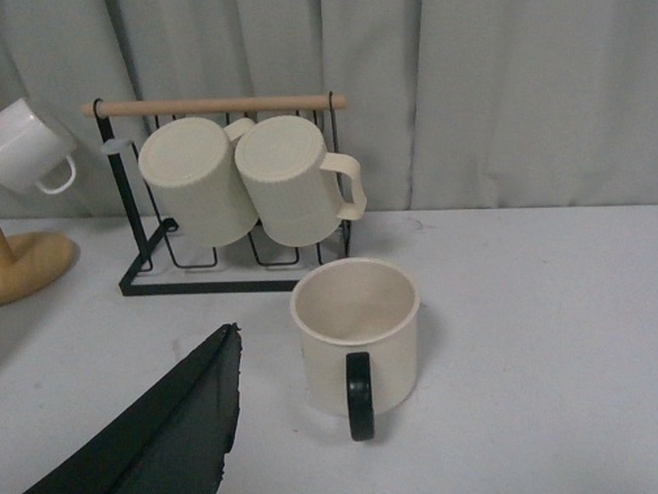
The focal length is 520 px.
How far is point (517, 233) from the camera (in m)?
0.598
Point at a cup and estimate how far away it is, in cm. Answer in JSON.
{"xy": [355, 305], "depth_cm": 44.1}
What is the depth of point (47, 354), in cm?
45.0
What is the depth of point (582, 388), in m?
0.409
